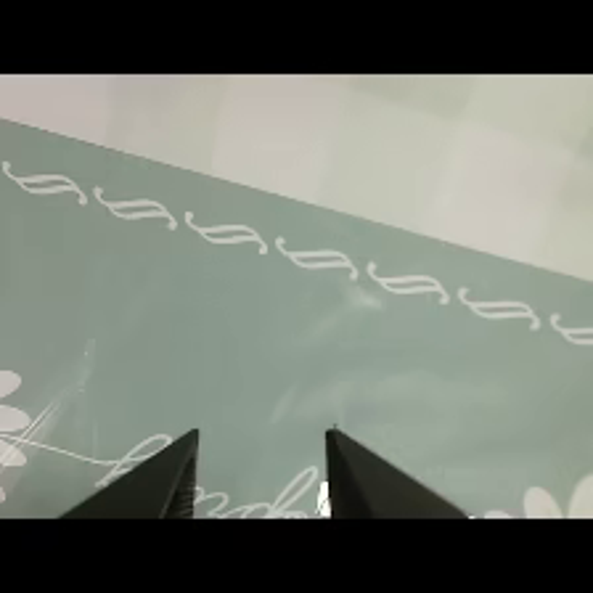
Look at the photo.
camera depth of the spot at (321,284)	23 cm.
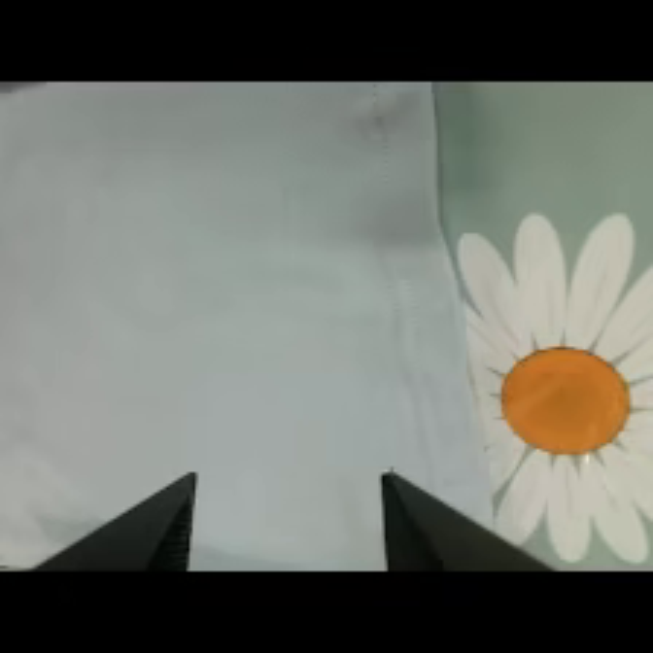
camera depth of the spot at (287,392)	26 cm.
